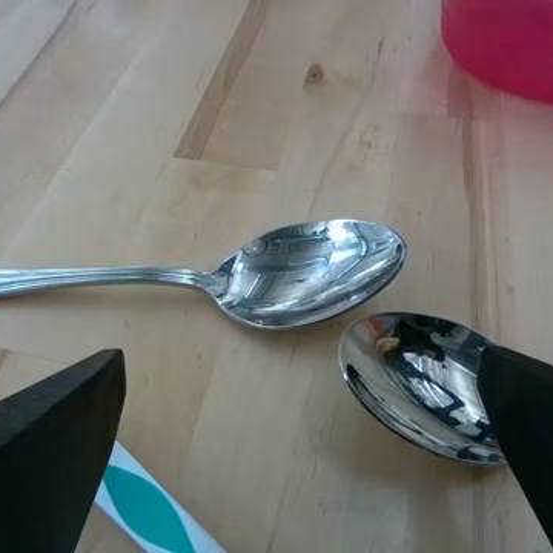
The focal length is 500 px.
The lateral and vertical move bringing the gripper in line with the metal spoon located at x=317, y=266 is 0.3 inches right and 0.3 inches up.
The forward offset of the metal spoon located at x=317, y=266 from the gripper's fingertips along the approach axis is 1.9 inches.
